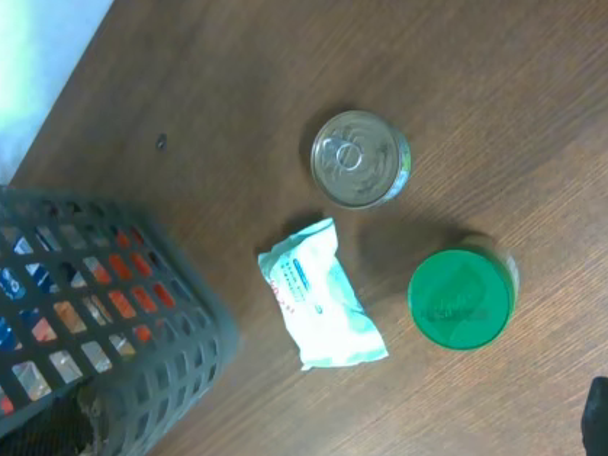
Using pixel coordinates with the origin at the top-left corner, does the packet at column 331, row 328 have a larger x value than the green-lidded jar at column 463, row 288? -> no
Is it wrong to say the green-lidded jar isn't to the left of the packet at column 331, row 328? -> no
